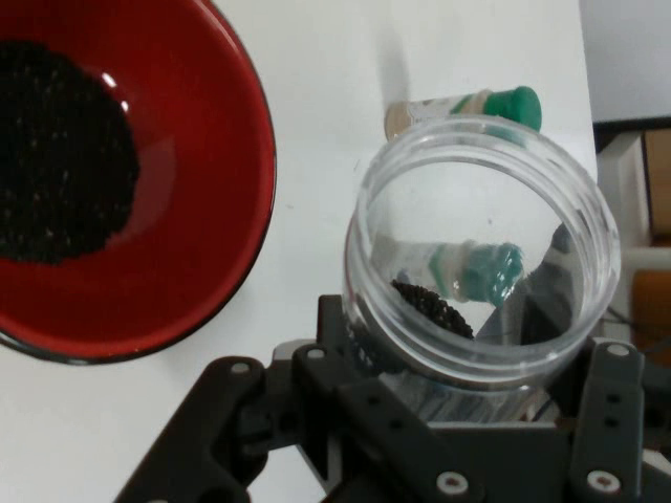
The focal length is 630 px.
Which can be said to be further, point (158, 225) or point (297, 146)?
point (297, 146)

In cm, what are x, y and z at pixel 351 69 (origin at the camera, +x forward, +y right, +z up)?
(42.6, 1.0, 12.2)

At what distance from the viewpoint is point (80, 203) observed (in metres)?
0.28

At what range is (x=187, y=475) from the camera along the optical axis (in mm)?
103

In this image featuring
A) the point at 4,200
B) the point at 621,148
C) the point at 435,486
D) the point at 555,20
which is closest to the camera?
the point at 435,486

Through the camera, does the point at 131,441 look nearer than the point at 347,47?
Yes

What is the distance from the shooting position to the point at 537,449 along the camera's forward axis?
11.1 cm

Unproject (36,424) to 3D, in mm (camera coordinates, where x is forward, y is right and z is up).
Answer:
(280, -131, -76)

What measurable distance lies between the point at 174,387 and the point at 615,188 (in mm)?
1026

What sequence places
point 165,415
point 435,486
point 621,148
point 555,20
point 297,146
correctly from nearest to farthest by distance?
point 435,486, point 165,415, point 297,146, point 555,20, point 621,148

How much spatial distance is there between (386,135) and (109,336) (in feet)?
0.90

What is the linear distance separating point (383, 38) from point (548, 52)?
28.9 centimetres

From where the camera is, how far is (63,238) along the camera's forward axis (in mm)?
273

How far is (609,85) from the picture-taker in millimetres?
903

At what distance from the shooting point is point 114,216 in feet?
0.96

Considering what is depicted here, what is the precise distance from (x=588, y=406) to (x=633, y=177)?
118.4cm

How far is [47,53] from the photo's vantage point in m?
0.26

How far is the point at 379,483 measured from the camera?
0.10 m

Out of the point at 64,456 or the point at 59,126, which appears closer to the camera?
the point at 59,126

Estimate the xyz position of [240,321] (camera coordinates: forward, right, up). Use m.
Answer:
(0.364, -0.055, -0.041)

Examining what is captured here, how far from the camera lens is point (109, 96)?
0.29 meters

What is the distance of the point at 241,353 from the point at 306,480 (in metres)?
0.11

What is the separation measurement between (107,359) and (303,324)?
180 millimetres
